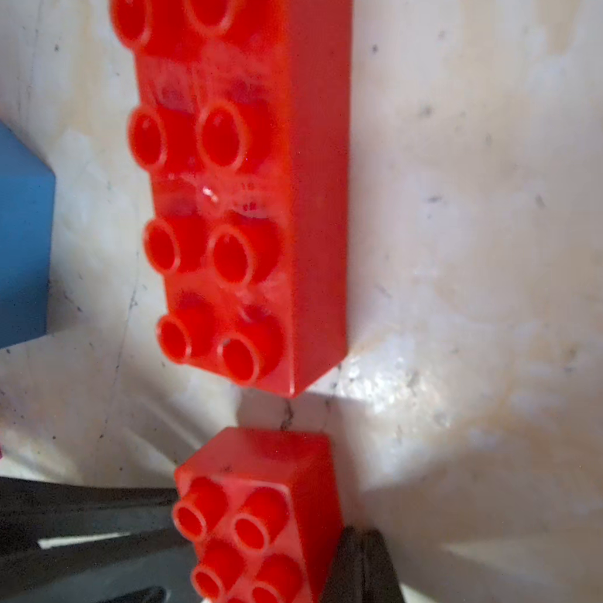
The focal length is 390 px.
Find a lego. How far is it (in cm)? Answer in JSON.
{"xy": [238, 123], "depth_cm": 5.7}
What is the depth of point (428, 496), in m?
0.087
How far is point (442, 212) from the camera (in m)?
0.069
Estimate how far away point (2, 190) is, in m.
0.112
